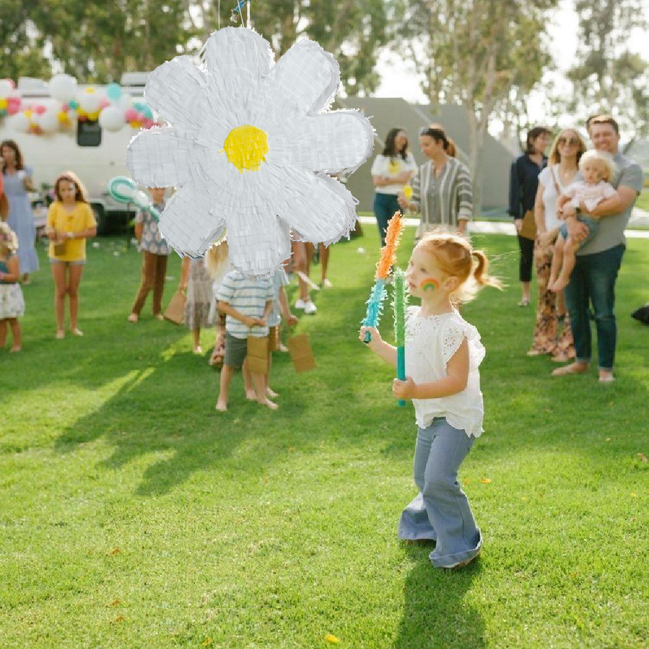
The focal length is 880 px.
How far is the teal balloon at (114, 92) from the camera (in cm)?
1277.3
